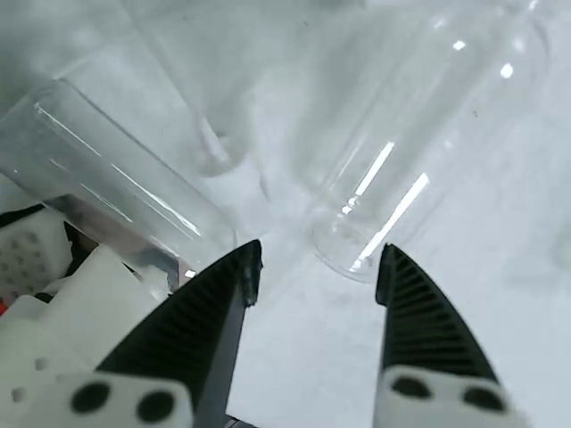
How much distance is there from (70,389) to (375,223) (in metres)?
0.137

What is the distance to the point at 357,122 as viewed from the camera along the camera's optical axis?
162 mm

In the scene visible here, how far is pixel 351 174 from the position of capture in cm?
17.2

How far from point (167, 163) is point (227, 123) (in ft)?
0.110

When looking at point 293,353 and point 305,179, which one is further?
point 293,353

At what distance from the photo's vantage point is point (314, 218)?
18.4cm

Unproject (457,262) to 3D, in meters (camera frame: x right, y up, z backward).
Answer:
(0.077, -0.023, -0.190)

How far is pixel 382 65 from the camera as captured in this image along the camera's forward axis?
0.152 meters

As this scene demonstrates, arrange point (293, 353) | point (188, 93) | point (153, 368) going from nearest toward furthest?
point (153, 368)
point (188, 93)
point (293, 353)

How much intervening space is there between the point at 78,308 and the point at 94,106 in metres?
0.085

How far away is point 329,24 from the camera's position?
0.481ft

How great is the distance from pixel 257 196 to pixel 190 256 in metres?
0.049

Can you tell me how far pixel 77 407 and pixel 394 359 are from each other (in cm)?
6.1

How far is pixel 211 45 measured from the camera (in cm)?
15.3

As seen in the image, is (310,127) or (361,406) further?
(361,406)

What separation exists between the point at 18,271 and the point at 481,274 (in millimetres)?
223

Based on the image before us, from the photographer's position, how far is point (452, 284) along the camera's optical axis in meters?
0.196

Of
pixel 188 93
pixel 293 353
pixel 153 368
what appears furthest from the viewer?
pixel 293 353

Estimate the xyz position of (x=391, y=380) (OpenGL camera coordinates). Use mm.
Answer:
(19, -32, -78)

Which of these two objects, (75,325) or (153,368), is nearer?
(153,368)

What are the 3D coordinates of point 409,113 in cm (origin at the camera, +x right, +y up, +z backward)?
(4.6, 4.0, -15.9)

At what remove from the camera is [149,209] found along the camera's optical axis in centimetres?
18.8

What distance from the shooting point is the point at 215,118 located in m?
0.166
